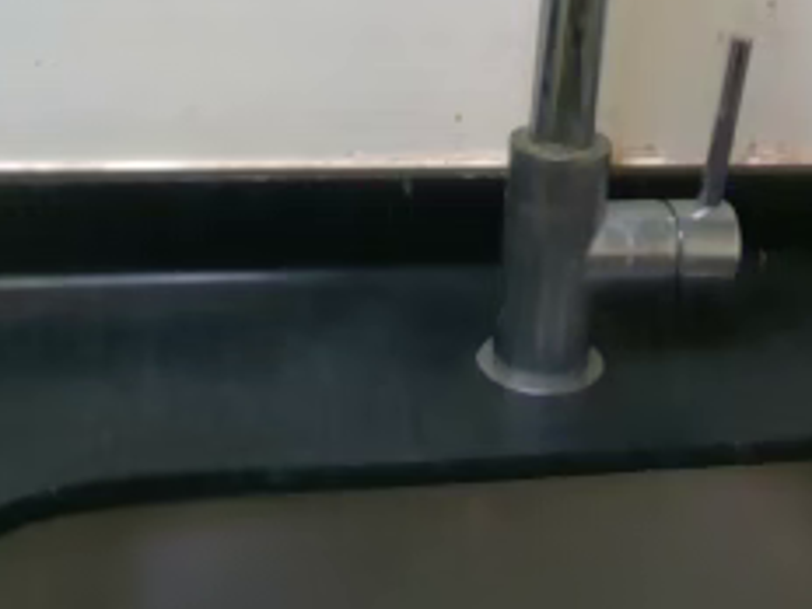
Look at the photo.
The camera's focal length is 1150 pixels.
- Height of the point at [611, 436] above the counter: 0 millimeters
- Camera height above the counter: 242 millimeters
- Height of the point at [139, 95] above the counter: 77 millimeters
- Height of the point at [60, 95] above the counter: 77 millimeters
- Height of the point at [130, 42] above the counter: 99 millimeters
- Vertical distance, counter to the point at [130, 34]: 103 millimeters
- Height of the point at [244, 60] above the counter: 92 millimeters
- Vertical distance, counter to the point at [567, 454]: 0 millimeters
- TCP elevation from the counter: 171 millimeters
